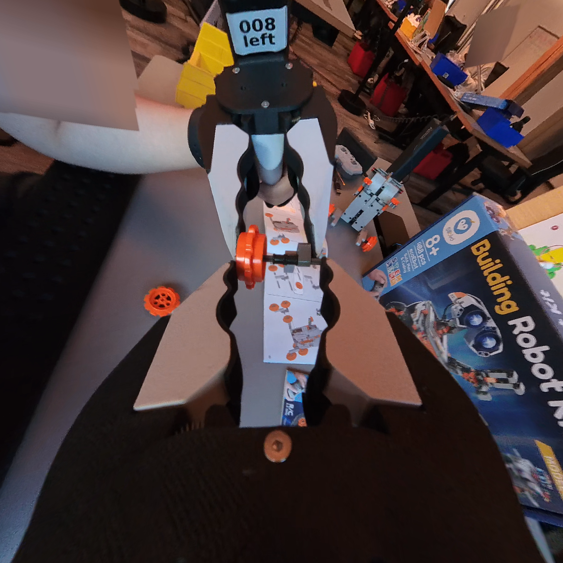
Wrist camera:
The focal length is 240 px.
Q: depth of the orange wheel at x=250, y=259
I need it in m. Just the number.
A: 0.133
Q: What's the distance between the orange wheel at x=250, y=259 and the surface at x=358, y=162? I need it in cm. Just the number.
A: 66.7
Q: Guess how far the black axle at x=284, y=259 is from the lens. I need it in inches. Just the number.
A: 5.8
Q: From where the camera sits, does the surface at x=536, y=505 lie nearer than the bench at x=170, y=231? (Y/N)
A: Y
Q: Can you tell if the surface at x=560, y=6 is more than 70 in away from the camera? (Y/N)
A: Y
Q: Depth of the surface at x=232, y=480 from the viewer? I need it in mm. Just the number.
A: 45
